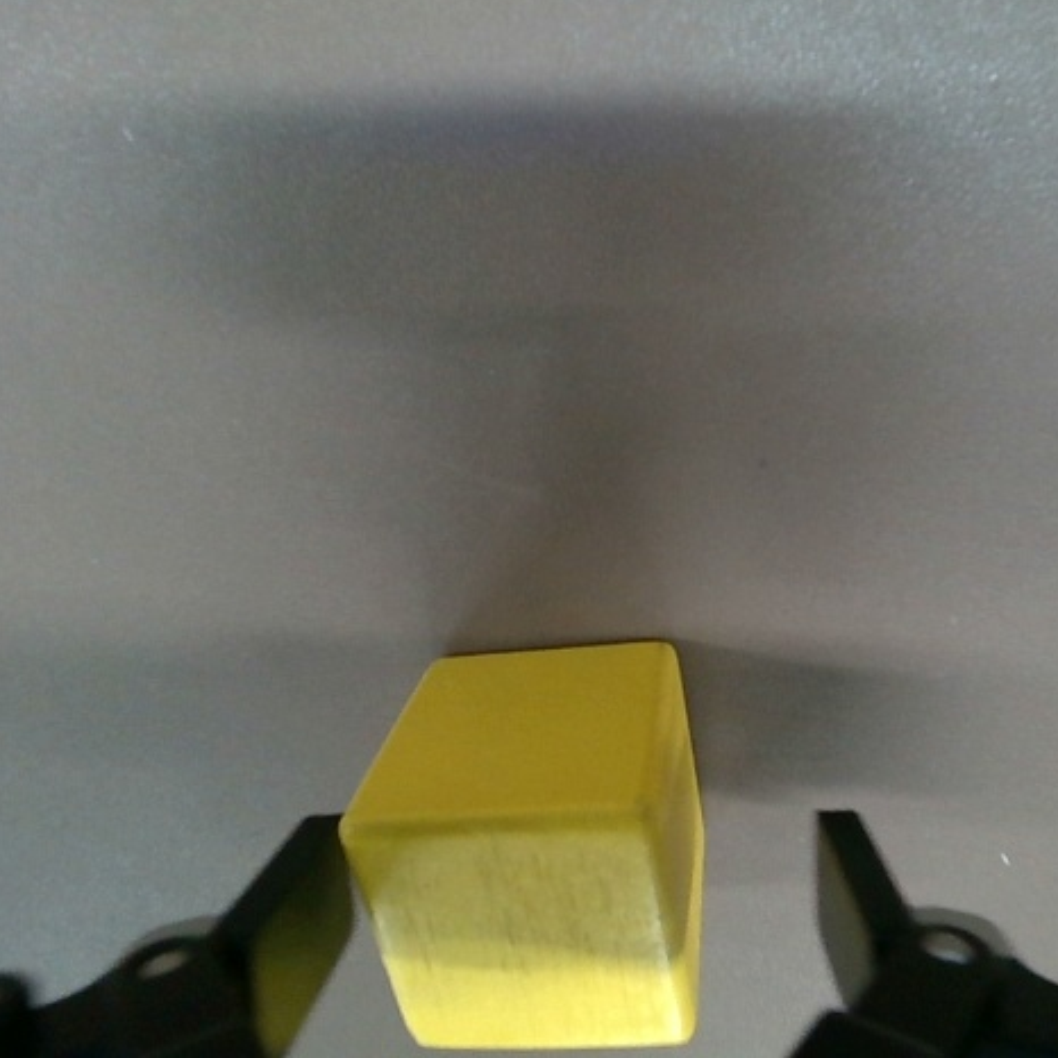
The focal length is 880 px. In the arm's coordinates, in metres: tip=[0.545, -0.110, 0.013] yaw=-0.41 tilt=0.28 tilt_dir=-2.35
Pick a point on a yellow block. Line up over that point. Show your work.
Yellow block: at (523, 829)
Spot straight below the gripper: (583, 836)
Error right in the picture ~ -0.004 m
Error up in the picture ~ 0.025 m
Picture right, in the arm's axes = (cos(yaw), sin(yaw)) = (cos(-0.41), sin(-0.41)) = (0.917, -0.399)
Picture up, in the arm's axes = (-sin(yaw), cos(yaw)) = (0.399, 0.917)
Move = error right * picture right + error up * picture up = -0.004 * (0.917, -0.399) + 0.025 * (0.399, 0.917) = (0.006, 0.025) m
New position = tip + move = (0.545, -0.110) + (0.006, 0.025) = (0.551, -0.085) m
Distance to move = sqrt(0.006**2 + 0.025**2) = 0.026 m
Lined up already (within 0.02 m)? 0.026 >= 0.02, so no
